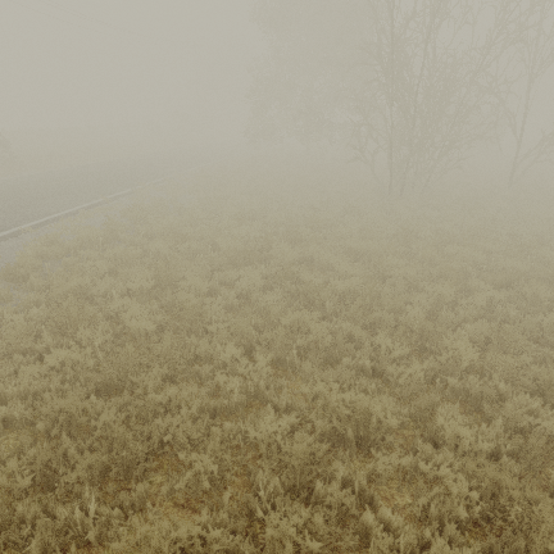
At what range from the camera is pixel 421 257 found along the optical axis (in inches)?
461

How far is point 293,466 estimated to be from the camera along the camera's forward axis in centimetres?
449

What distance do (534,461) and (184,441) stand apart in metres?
3.99

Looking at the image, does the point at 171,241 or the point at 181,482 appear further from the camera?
the point at 171,241

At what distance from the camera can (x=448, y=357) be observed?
21.3 ft

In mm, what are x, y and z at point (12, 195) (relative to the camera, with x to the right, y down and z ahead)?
(-10653, -3270, 15663)

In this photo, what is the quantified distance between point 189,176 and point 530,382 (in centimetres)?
2128

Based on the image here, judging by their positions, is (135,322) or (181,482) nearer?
(181,482)

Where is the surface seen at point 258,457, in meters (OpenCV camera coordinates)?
(-0.24, 2.16, 4.93)

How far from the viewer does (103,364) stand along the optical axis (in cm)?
586

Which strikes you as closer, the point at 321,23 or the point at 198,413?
the point at 198,413

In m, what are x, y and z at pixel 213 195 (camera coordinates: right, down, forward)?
(-2.76, -3.49, 17.40)

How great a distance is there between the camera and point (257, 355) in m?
6.03

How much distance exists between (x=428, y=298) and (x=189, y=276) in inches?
208

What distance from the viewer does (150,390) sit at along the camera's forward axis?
5.22 meters

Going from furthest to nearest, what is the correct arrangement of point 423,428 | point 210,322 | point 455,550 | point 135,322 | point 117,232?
point 117,232, point 210,322, point 135,322, point 423,428, point 455,550

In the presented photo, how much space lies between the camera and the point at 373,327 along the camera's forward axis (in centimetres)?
774

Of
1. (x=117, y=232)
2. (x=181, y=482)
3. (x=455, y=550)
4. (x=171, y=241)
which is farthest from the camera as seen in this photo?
(x=117, y=232)

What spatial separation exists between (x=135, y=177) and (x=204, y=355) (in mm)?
17501

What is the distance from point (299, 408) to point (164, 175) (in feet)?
65.9

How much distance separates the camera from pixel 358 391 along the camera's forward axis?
533 centimetres

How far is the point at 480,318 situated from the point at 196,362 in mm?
5769
